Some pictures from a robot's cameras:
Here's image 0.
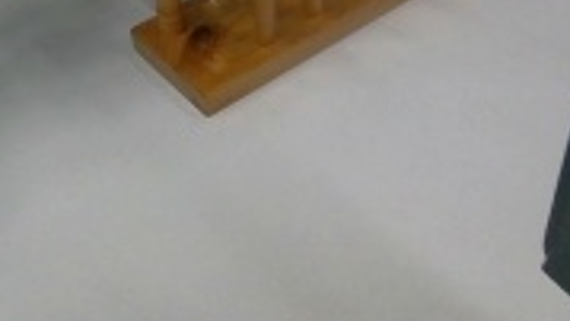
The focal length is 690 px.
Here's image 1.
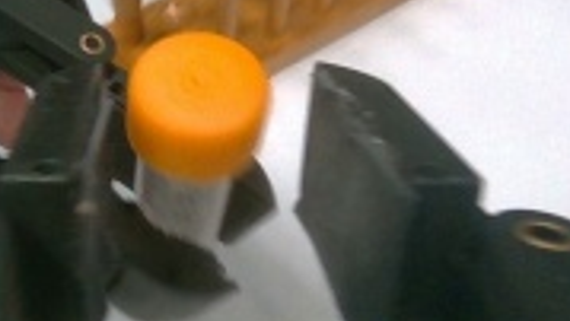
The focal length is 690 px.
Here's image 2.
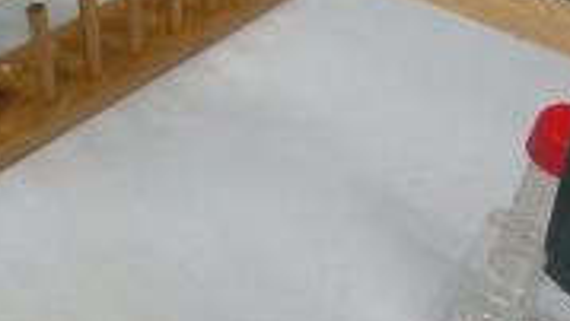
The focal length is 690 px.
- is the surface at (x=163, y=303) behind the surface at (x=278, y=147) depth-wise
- No
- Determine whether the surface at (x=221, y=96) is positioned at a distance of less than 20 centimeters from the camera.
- No
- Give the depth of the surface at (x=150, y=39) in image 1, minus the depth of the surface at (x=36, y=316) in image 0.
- 6.7 centimeters
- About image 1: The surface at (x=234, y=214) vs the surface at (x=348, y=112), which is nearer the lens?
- The surface at (x=348, y=112)
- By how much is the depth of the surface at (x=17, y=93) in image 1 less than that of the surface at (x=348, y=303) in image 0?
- 10.7 centimeters
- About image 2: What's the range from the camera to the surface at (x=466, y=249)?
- About 33.0 centimeters
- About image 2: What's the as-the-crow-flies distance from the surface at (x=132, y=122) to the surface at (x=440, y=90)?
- About 17.2 centimeters
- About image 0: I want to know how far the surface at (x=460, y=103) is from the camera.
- About 33.0 centimeters
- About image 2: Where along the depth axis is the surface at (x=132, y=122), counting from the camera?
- About 36.8 centimeters
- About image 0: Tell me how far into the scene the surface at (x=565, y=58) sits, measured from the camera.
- About 34.7 centimeters
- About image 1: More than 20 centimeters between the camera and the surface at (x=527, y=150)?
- Yes
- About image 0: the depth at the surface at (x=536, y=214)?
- About 29.0 centimeters
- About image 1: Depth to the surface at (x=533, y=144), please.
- About 32.8 centimeters
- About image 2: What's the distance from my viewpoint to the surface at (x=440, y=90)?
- About 40.8 centimeters
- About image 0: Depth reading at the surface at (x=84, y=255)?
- About 27.6 centimeters
